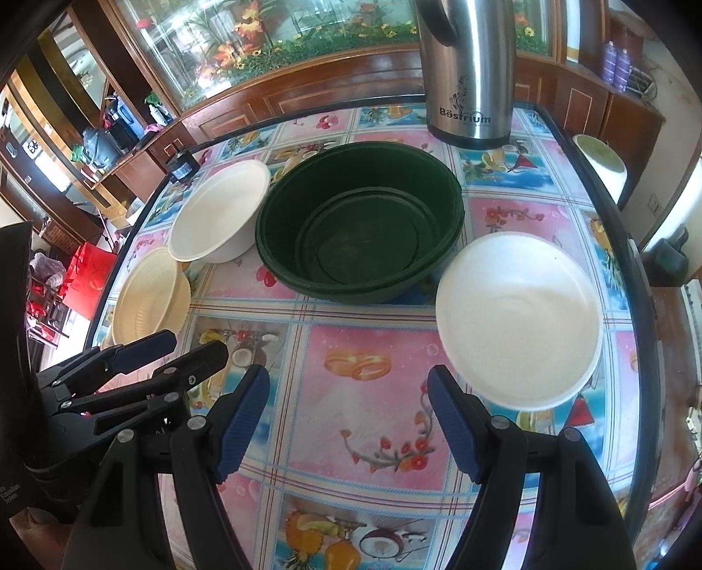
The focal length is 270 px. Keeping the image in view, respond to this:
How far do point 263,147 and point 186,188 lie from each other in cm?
17.5

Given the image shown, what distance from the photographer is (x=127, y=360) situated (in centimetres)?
13.1

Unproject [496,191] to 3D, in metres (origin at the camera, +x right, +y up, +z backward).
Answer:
(0.164, 0.117, -0.251)

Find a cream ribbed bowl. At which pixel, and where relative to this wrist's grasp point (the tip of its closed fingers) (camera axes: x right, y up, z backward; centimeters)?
[147, 293], offset (-28.0, 4.1, -17.0)

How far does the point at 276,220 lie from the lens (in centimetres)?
23.7

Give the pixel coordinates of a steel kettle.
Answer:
(467, 74)

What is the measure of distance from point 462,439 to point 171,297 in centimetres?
26.9

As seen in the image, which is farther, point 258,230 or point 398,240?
point 398,240

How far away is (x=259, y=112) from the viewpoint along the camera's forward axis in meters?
0.99

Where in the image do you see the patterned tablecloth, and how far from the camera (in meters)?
(364, 394), 0.198 meters

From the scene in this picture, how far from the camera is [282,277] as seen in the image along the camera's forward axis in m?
0.18

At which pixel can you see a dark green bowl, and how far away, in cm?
(359, 223), 27.0 cm

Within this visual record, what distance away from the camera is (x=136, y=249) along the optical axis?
1.298 feet

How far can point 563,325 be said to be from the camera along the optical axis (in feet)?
0.54

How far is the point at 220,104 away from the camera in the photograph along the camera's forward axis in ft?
3.02

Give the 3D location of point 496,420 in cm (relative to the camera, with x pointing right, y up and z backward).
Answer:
(4.5, -3.8, -6.8)

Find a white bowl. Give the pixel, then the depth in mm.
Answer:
(219, 210), 322 mm

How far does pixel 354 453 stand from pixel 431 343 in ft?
0.34

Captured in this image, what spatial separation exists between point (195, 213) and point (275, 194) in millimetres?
150

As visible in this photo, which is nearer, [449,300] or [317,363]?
[449,300]

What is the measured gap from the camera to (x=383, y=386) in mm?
197

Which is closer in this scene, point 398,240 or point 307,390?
point 307,390
